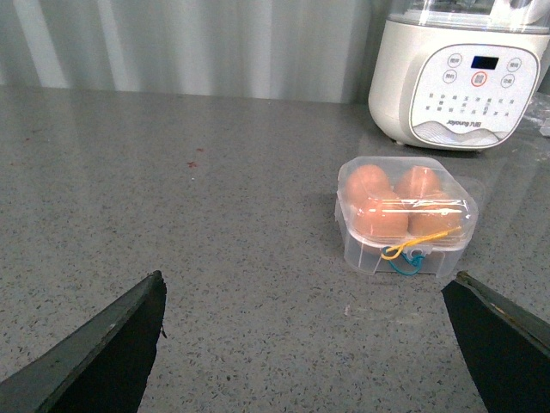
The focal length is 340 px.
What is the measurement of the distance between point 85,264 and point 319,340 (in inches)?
7.58

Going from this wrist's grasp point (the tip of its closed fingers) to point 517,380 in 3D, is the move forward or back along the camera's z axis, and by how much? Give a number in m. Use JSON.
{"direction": "back", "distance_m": 0.026}

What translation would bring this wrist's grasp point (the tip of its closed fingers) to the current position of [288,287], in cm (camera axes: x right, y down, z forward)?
(0.2, 3.7, 16.0)

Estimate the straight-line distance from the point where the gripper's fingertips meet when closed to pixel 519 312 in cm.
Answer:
5.3

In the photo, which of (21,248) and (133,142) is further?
(133,142)

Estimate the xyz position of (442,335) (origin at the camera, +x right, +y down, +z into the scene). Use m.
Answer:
(0.113, 0.083, 0.229)

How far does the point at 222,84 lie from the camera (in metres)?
0.705

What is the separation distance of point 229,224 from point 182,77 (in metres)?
0.488

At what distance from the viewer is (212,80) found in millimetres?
701

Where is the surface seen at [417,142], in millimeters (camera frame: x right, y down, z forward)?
(209, -101, 500)

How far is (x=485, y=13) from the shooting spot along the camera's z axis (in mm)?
451

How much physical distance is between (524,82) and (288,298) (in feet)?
1.410

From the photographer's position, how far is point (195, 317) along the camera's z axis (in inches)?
9.20

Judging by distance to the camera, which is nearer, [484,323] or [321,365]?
[484,323]

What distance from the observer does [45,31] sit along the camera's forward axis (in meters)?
0.656

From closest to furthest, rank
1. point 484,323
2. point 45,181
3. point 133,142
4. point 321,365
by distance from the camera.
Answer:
point 484,323, point 321,365, point 45,181, point 133,142

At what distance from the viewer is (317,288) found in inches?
10.31

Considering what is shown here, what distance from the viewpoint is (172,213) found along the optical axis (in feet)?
1.119

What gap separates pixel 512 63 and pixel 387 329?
398 millimetres

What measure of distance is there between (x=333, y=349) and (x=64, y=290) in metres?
0.196

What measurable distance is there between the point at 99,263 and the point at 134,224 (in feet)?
0.185

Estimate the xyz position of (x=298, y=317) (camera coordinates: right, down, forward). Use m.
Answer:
(0.017, 0.073, 0.237)

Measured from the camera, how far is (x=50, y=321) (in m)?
0.226

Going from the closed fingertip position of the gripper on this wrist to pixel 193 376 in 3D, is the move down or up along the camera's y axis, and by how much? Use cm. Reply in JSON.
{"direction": "down", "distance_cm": 7.4}

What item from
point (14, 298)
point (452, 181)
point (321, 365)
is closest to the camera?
point (321, 365)

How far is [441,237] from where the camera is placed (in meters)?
0.259
